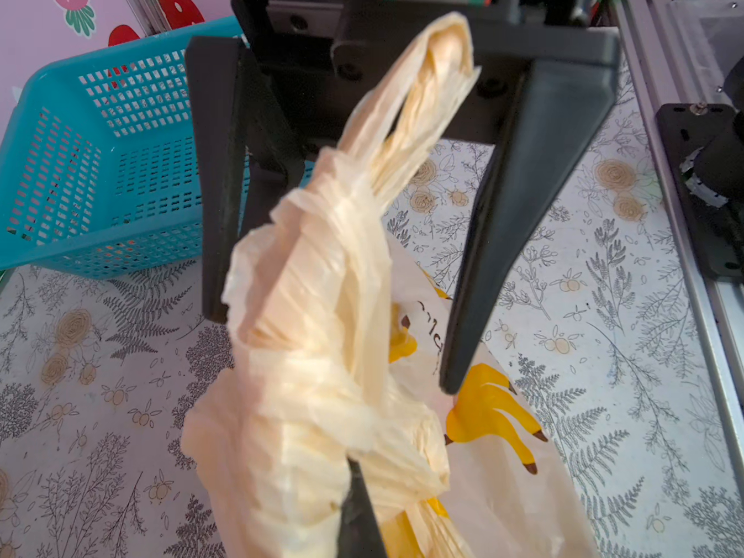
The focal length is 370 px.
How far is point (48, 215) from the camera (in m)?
0.393
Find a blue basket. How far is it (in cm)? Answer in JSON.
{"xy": [91, 196], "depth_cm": 45.4}
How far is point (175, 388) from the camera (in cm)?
35.2
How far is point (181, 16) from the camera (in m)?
0.663
